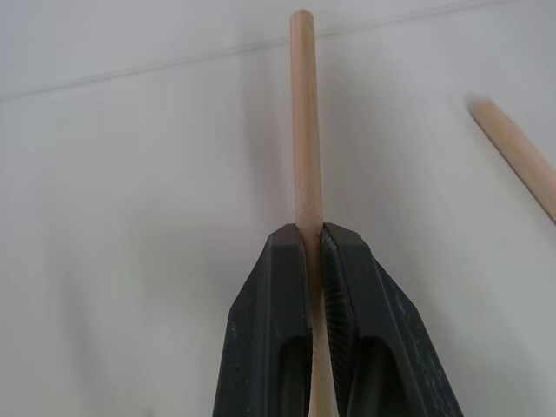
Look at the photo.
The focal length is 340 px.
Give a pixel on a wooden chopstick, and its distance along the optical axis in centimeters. (x=304, y=131), 10.2 cm
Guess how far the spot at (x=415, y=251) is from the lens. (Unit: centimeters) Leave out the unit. 12.9
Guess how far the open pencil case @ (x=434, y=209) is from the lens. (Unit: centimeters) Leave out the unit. Can't see any open pencil case
